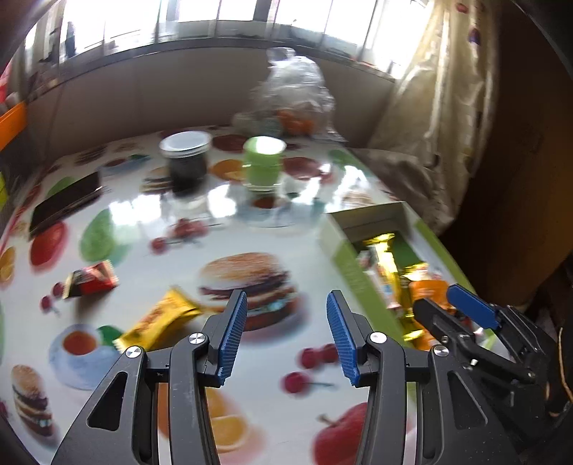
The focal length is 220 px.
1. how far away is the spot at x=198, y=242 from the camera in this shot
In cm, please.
23
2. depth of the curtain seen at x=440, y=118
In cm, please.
44
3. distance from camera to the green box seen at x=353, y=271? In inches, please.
8
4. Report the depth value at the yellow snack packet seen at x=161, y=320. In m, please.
0.15
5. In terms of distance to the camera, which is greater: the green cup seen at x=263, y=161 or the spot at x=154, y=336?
green cup seen at x=263, y=161
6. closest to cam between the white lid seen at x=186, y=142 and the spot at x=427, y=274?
spot at x=427, y=274
